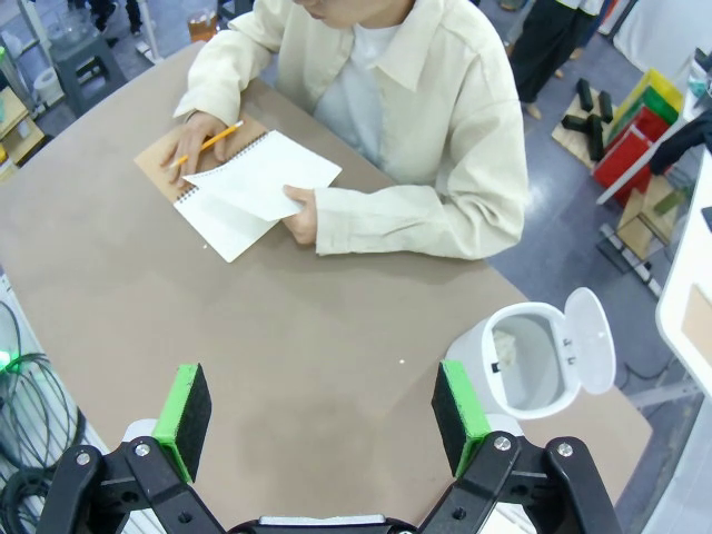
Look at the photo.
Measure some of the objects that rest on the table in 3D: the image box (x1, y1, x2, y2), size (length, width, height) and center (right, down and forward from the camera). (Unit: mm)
1. white trash bin: [446, 288, 616, 419], [130, 129, 219], [192, 112, 438] mm

